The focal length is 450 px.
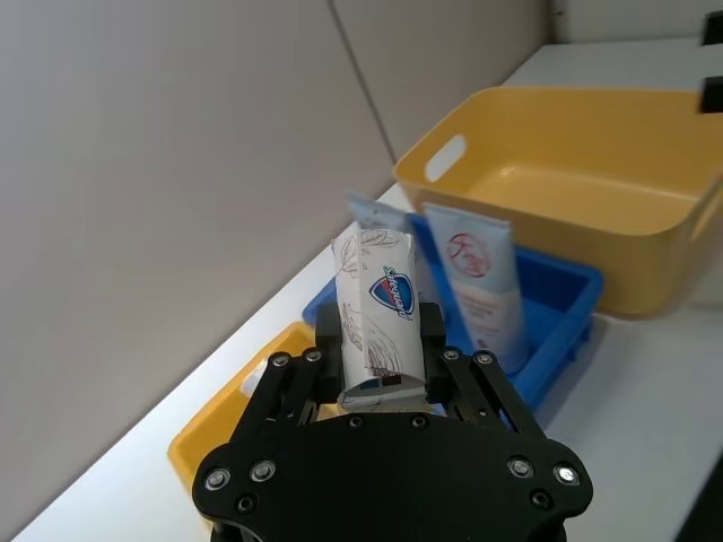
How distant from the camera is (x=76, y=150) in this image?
399 mm

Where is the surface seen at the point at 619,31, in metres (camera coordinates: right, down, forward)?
(0.464, -0.431, 0.784)

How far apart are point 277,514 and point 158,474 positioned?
47.3 cm

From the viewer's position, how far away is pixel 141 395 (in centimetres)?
52.8

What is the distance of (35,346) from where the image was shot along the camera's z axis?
16.81 inches

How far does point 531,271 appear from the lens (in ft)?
1.397

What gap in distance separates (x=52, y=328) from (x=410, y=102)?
575 millimetres

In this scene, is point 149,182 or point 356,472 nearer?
point 356,472

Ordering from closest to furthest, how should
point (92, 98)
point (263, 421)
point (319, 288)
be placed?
point (263, 421) < point (92, 98) < point (319, 288)

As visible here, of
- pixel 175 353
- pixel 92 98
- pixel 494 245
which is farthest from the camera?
pixel 175 353

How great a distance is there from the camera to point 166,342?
0.532 metres

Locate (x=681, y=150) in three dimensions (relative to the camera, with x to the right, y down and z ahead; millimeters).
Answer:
(328, -124, 447)

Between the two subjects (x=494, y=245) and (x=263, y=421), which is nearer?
(x=263, y=421)

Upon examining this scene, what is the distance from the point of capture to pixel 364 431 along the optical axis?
0.113 m

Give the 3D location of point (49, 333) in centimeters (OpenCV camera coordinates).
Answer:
(-30.6, 6.1, 43.2)

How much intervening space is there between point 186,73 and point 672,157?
510 mm

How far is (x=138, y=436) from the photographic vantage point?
1.709 feet

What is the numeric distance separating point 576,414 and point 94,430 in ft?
1.652

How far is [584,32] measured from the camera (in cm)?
82.6

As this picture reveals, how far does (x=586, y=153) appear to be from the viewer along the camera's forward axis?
0.528 metres

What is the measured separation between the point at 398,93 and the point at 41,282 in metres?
0.533

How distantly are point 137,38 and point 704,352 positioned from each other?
0.580m

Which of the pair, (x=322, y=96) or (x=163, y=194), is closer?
(x=163, y=194)
